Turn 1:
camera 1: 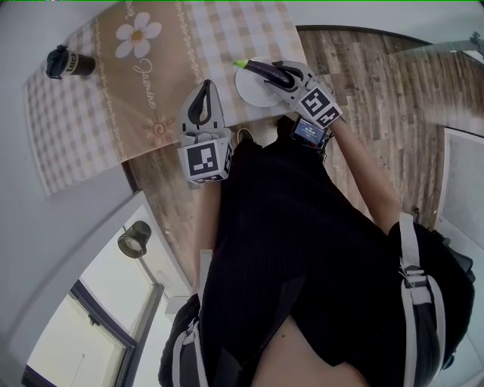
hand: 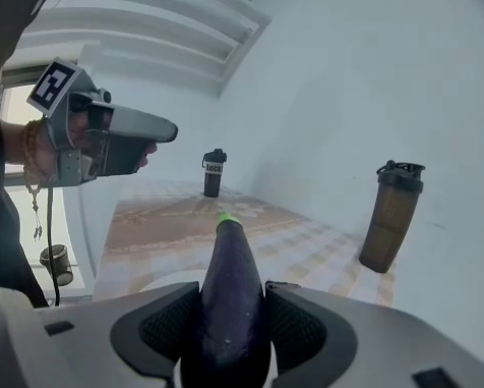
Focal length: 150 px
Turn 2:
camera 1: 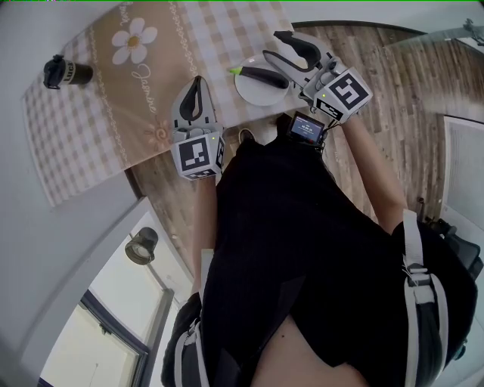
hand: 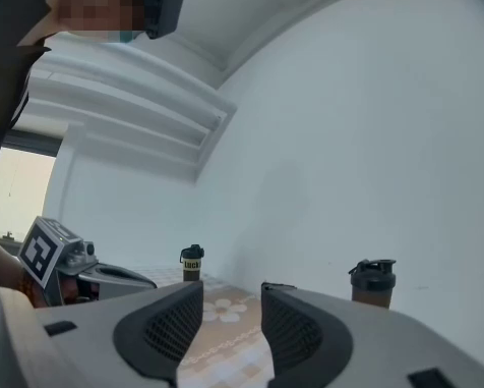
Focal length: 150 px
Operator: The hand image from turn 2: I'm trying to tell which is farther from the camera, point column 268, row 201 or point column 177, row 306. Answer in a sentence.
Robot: From the camera's viewpoint, the farther of point column 268, row 201 and point column 177, row 306 is point column 268, row 201.
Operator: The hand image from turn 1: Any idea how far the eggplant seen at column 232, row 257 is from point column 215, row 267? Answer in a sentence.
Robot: The 3D distance between the eggplant seen at column 232, row 257 and point column 215, row 267 comes to 1.4 cm.
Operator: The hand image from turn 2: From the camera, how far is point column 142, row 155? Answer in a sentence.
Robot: Point column 142, row 155 appears at a camera distance of 104.9 cm.
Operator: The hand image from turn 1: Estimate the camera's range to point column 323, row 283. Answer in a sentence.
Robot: In camera coordinates, point column 323, row 283 has a depth of 20.2 cm.
